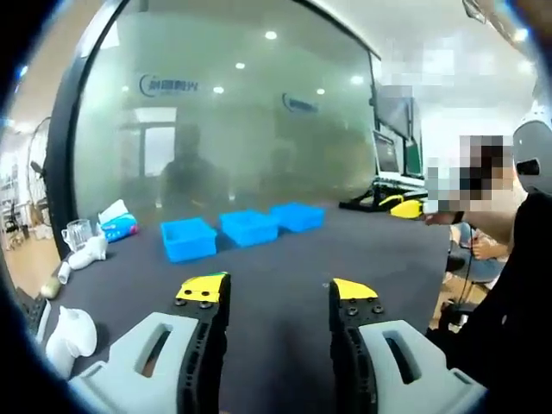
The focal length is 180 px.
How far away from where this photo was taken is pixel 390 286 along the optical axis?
244mm

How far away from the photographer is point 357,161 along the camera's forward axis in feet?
3.902

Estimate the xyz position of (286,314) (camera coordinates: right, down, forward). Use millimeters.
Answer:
(6, 151, 214)

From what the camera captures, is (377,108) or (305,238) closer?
(305,238)

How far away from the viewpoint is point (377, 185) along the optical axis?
30.75 inches

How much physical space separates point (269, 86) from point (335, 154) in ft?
1.796

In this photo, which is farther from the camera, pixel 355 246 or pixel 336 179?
pixel 336 179

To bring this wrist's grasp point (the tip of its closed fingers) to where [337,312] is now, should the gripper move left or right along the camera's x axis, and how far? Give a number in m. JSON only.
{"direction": "right", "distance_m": 0.028}

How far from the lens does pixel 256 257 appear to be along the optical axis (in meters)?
0.388

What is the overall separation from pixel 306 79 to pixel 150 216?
39.16 inches

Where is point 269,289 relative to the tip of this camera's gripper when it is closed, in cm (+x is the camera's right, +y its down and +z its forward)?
(-1.8, 9.0, 14.9)

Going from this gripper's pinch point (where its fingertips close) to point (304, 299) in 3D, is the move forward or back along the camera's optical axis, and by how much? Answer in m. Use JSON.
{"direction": "forward", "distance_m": 0.120}

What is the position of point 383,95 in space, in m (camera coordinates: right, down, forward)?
(0.484, -0.511, 0.669)

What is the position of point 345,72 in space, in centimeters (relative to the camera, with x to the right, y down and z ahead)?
(45.6, -93.9, 102.0)

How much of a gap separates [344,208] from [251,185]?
0.449 metres

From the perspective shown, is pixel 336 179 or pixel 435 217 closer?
pixel 435 217

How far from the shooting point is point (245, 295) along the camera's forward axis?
10.05 inches

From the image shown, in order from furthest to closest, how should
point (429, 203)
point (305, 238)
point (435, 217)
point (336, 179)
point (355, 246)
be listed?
point (336, 179)
point (305, 238)
point (355, 246)
point (435, 217)
point (429, 203)

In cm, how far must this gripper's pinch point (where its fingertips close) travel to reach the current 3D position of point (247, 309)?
14.8

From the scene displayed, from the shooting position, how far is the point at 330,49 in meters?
0.916

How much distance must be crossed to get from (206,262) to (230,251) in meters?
0.073

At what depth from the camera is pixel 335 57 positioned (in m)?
0.951

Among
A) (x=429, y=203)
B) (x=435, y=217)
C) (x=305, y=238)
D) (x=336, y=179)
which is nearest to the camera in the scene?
(x=429, y=203)

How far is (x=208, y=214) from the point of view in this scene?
0.672 m

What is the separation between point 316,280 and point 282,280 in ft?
0.196

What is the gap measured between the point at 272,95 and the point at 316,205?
1.953ft

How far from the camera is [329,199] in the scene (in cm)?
106.0
